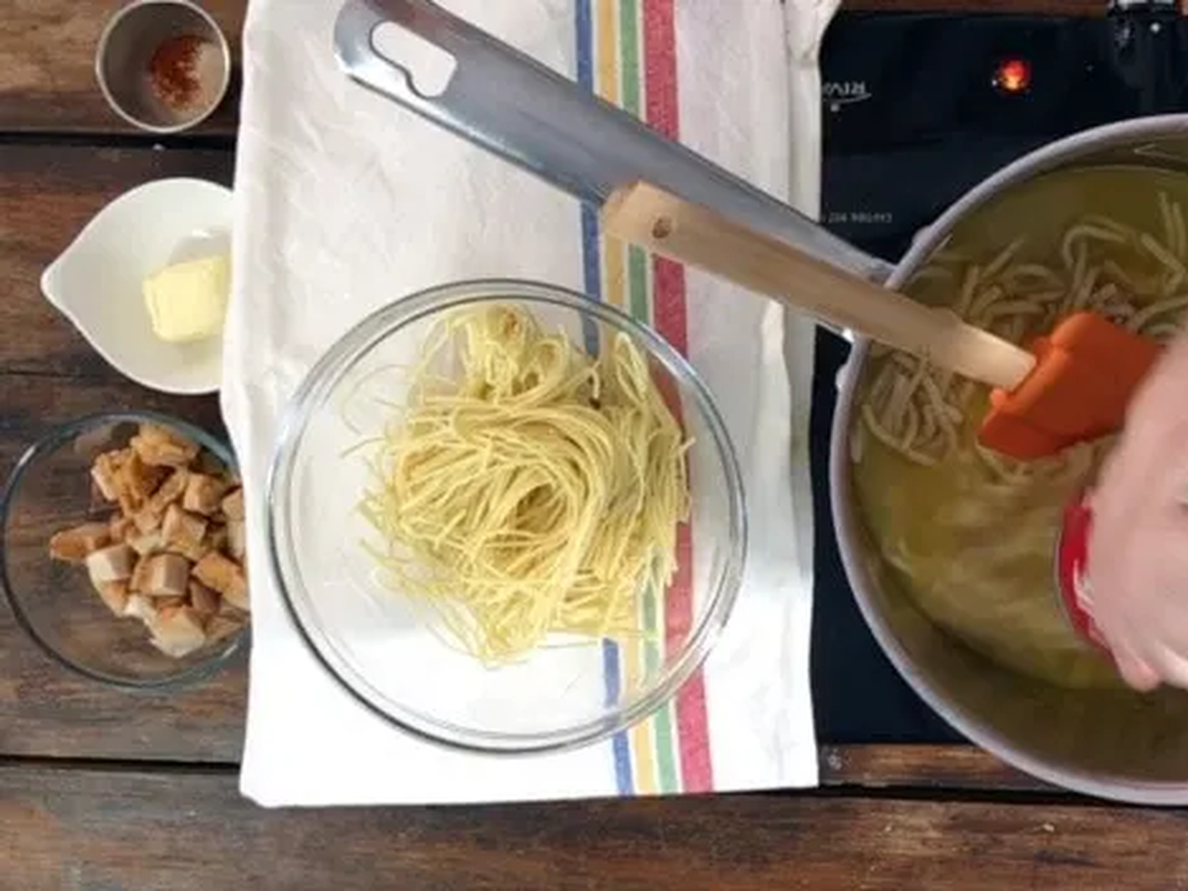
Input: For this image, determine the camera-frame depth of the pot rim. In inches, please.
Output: 35.7
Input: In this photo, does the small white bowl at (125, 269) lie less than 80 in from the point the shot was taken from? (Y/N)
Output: Y
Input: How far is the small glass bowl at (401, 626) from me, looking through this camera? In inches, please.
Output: 39.7
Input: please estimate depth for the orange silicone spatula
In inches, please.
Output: 35.1
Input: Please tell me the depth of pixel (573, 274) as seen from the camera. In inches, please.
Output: 40.0
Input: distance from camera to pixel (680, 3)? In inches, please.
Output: 40.1
